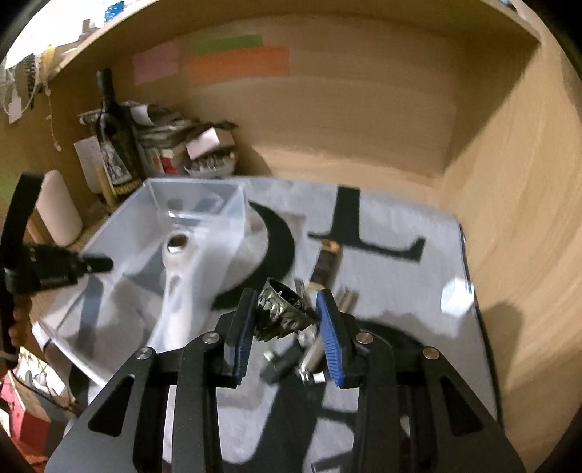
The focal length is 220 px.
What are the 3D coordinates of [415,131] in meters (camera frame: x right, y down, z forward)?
(0.242, -0.204, 0.329)

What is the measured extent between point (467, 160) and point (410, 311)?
26.4cm

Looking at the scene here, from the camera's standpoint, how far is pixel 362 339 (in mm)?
75

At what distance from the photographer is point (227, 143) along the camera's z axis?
40.8 centimetres

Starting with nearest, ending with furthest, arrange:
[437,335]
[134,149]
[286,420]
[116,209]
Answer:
[286,420] < [437,335] < [134,149] < [116,209]

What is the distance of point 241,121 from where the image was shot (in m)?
0.41

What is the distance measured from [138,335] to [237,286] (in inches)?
5.19

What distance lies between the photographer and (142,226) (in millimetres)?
286

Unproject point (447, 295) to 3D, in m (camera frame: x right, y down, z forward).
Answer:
(0.191, 0.064, 0.208)

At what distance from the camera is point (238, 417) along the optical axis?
0.471ft

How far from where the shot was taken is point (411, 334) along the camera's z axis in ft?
0.64

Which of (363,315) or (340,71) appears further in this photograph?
(340,71)

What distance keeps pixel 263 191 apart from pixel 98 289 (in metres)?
0.32

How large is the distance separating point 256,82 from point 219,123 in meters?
0.11

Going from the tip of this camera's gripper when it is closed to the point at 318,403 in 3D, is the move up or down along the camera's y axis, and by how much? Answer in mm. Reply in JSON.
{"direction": "down", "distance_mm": 102}

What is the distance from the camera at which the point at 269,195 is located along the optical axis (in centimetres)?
38.0

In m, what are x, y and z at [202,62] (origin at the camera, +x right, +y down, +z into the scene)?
(-0.169, -0.364, 0.325)

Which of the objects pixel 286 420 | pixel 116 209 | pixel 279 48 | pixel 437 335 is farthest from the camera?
pixel 116 209

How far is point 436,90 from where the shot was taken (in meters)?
0.26

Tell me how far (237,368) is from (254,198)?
1.085 ft

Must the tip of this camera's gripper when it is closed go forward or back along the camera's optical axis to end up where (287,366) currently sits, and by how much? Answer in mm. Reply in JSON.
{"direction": "forward", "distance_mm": 48}

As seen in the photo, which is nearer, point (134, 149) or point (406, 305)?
point (406, 305)

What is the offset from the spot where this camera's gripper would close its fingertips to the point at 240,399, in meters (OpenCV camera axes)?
(-0.040, 0.100, 0.028)

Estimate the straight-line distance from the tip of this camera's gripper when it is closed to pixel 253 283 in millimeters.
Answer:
129

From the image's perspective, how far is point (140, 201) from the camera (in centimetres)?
27.4

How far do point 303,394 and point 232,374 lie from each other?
0.448 feet

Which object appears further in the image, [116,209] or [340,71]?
[116,209]
